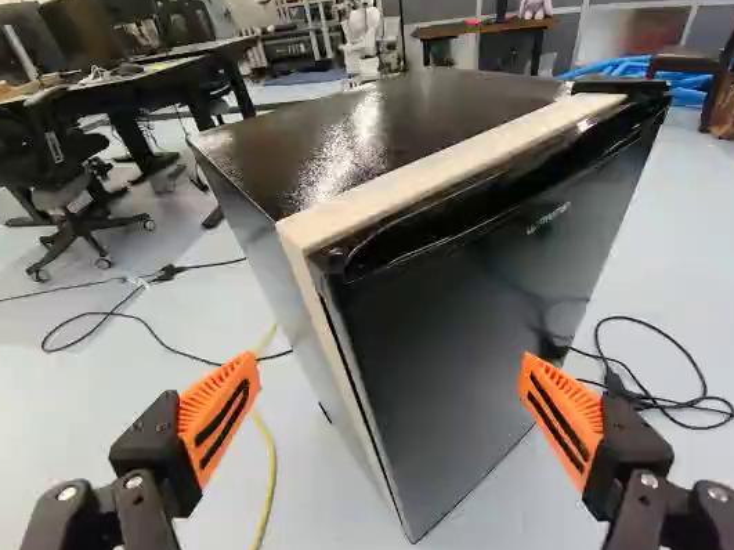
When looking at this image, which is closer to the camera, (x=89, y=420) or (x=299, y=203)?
(x=299, y=203)

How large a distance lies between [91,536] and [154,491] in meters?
0.025

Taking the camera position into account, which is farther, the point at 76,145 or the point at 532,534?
the point at 76,145

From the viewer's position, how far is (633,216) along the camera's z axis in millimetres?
1511

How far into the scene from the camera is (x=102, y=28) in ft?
5.521

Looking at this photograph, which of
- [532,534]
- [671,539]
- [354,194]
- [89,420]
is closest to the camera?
[671,539]

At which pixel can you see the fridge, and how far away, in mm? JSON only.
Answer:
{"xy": [466, 362], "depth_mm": 386}

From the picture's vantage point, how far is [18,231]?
2396mm

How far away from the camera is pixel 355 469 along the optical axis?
833 mm

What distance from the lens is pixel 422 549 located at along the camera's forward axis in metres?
0.678

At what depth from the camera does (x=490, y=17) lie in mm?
2793

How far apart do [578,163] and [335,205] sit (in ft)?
0.825

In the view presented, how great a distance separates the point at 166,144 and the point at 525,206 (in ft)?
13.272

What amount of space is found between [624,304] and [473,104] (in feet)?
3.635

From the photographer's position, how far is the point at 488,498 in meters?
0.736

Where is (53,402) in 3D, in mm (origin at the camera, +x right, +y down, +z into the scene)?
(-1098, 450, 1180)

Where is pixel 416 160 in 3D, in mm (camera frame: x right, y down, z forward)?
(48, -107, 315)

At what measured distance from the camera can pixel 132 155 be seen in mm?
2929
